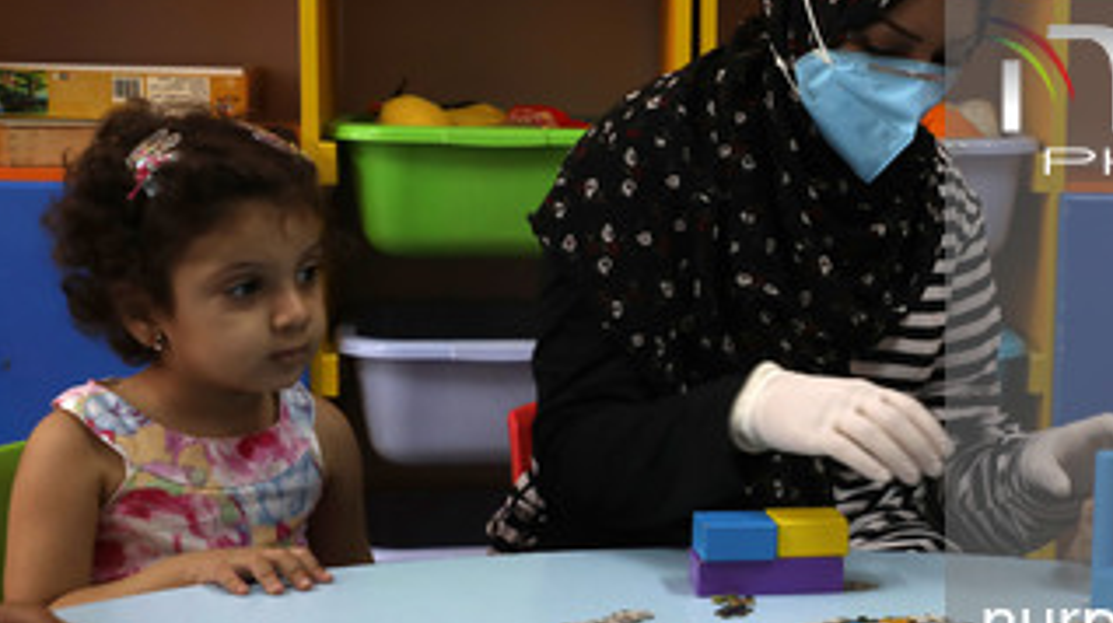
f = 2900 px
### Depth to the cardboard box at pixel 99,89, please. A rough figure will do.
It's 2.9 metres away.

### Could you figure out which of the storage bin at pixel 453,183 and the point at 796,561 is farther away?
The storage bin at pixel 453,183 is the more distant one.

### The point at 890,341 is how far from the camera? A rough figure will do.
I'd say 2.1 metres.

